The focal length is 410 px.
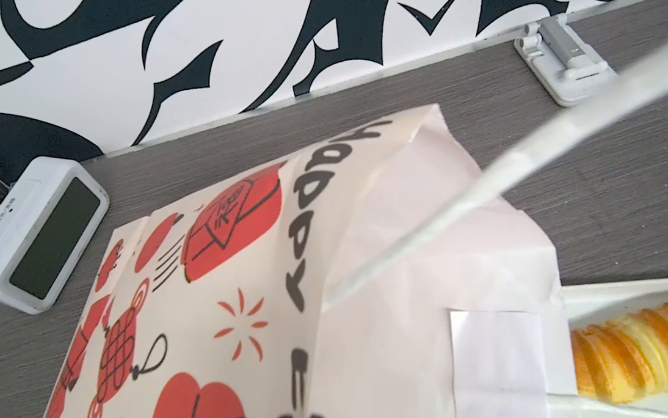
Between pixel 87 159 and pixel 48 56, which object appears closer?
pixel 48 56

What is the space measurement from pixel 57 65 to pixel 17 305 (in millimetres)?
236

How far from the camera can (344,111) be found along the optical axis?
1.587 ft

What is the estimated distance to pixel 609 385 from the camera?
0.30m

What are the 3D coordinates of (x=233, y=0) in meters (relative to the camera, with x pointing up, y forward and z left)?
(0.204, 0.421, 0.107)

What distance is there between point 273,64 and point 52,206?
282 mm

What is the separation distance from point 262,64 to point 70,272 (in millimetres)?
303

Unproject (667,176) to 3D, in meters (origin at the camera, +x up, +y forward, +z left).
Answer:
(0.027, 0.403, -0.300)

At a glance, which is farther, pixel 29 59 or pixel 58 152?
pixel 58 152

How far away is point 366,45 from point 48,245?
40.5cm

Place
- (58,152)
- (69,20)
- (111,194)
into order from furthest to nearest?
(58,152), (111,194), (69,20)

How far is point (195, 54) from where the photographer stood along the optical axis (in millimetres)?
452

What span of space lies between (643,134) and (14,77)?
0.65 metres

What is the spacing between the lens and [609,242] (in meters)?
0.38

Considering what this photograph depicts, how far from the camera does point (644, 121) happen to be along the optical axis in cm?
43.7

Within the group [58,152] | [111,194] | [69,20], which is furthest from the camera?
[58,152]

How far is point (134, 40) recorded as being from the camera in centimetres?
41.9

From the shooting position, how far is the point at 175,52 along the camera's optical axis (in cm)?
44.3

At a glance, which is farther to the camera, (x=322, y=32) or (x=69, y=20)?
(x=322, y=32)

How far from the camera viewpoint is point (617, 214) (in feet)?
1.27

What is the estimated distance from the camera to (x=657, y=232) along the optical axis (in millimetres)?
377

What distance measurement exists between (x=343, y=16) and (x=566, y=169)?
0.28 m

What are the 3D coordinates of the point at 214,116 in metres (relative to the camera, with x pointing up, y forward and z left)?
(0.112, 0.518, 0.157)
